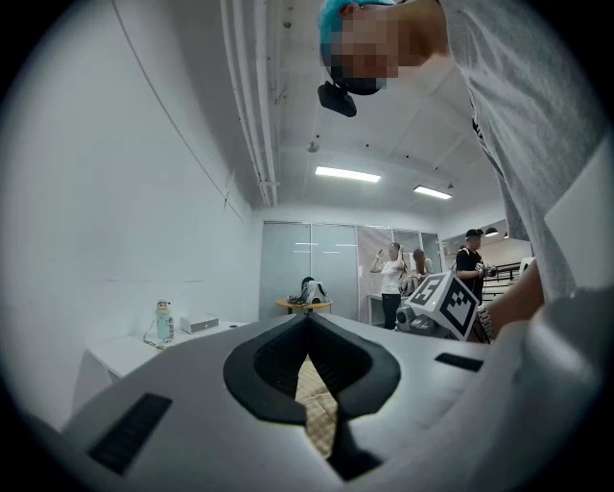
- What's the range from the camera to pixel column 322, row 277? [centimetres] Tell me briefly.
- Roughly 316 centimetres from the viewpoint.
- What's the range from the camera to pixel column 347, row 310? [centimetres] Tell me briefly.
- Roughly 307 centimetres from the viewpoint.
- What's the range from the camera to pixel column 387, row 176? [centimetres] Tell me briefly.
- Roughly 321 centimetres from the viewpoint.
- What's the range from the camera to pixel column 313, row 205? [centimetres] Tell me briefly.
- Roughly 349 centimetres from the viewpoint.
- What's the range from the camera to pixel column 239, row 283? [centimetres] Tell me briefly.
- Roughly 243 centimetres from the viewpoint.
- What's the range from the camera to pixel column 225, row 296? [centimetres] Tell me briefly.
- Roughly 185 centimetres from the viewpoint.
- In this photo, does pixel column 417, row 238 lie less than 200 centimetres from the point the shot was taken from? (yes/no)
- No.
- Give me the direct distance from pixel column 225, row 296 to pixel column 417, row 238. [centimetres] Tell me briefly.
- approx 500 centimetres
